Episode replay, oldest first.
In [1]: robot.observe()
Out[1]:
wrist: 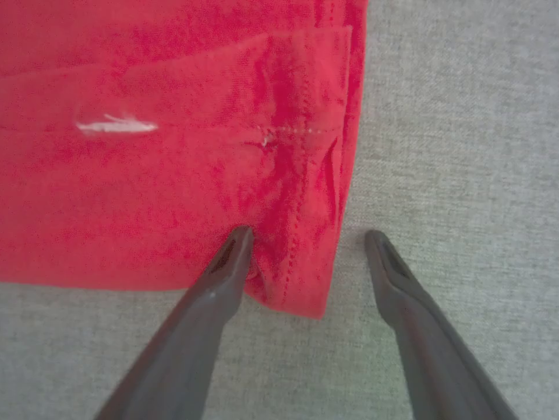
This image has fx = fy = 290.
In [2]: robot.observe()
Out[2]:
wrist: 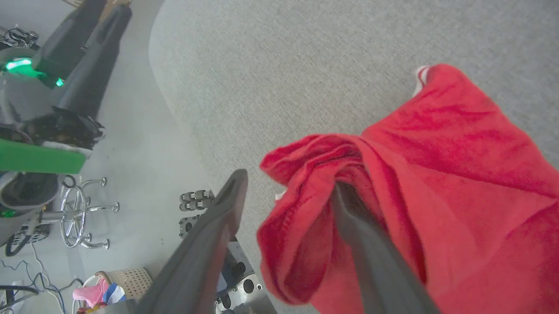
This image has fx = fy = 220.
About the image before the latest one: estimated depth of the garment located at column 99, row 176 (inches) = 4
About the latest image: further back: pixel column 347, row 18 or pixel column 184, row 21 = pixel column 184, row 21
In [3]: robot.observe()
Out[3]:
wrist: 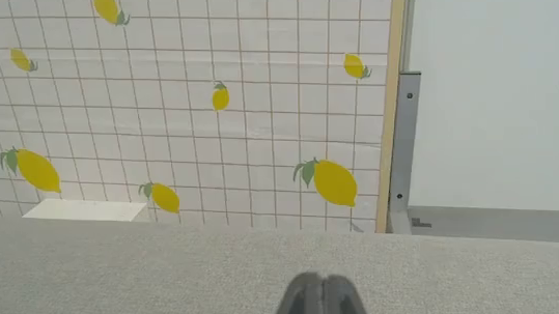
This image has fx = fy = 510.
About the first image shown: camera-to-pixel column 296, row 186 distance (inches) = 4
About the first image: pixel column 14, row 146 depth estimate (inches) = 4
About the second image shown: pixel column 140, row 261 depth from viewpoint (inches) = 34
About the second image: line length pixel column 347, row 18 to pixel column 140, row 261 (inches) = 43
